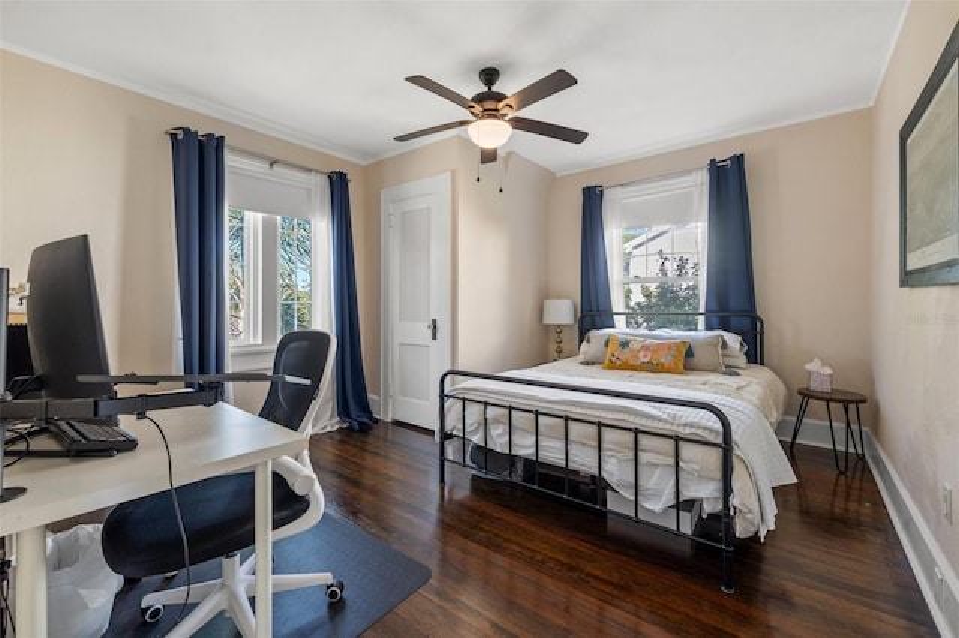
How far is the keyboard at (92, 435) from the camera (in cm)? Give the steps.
Opposite edges: (54, 438), (136, 438)
Physical size ≈ 19.9 cm
Size in the image = 136 − 54 = 82 px
Focal length ≈ 430 px
Depth = focal length × physical size ÷ size in the image = 430 × 19.9 ÷ 82 = 104.4 cm
